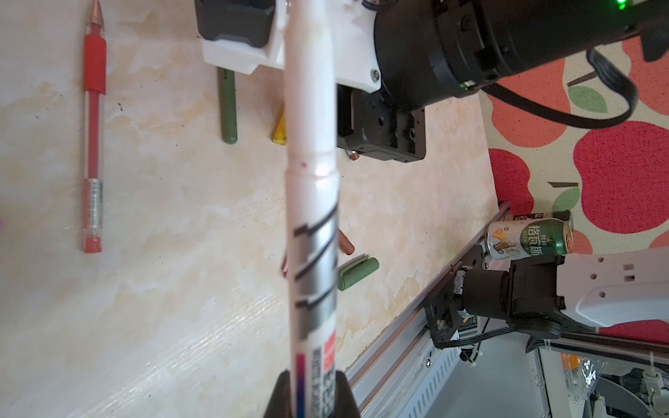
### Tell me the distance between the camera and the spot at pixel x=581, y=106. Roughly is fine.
587 mm from the camera.

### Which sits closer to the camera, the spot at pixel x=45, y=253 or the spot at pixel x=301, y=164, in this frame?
The spot at pixel x=301, y=164 is closest.

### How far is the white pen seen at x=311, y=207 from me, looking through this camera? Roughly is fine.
The depth is 55 mm.

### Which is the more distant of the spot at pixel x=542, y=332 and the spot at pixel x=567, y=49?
The spot at pixel x=542, y=332, I'd say.

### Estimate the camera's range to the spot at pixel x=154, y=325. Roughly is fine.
Estimated at 182 mm.

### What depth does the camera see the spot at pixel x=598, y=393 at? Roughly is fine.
That's 1144 mm.

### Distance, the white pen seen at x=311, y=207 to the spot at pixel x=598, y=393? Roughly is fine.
The distance is about 1538 mm.

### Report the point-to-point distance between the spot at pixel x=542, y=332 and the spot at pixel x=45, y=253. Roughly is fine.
Somewhere around 480 mm.

